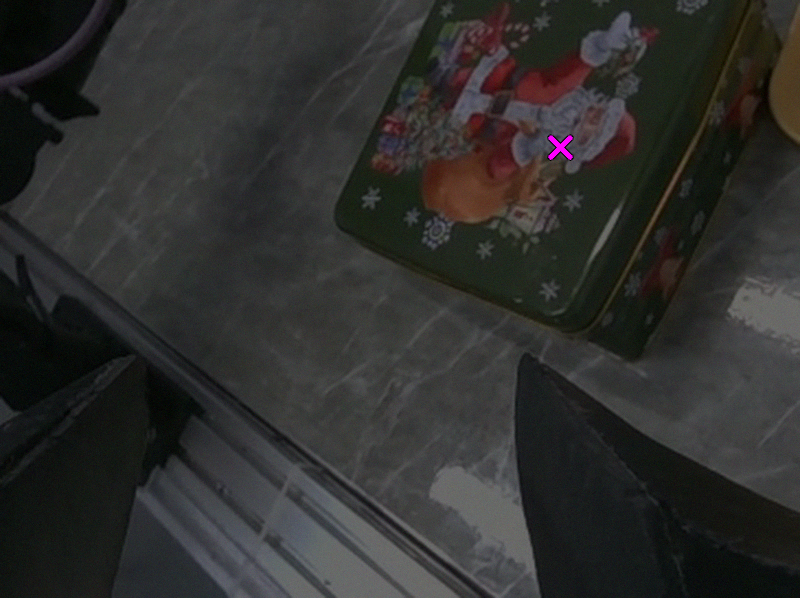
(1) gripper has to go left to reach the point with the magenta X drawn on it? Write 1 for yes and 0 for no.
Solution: 0
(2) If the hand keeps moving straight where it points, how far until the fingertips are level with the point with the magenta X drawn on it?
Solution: Approximately 206 millimetres.
